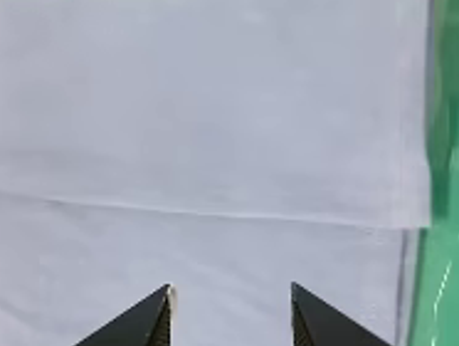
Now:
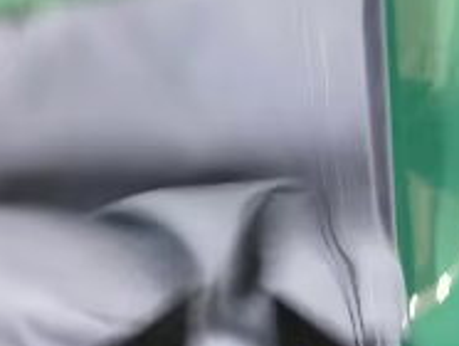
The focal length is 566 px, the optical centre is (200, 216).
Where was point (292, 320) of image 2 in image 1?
on the gripper
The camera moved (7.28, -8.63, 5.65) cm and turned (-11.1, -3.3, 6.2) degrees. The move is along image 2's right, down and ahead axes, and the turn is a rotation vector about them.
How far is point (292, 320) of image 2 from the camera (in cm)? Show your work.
In image 1: it moves with the camera, so can't triangulate
Depth by eye ≈ 14.1 cm
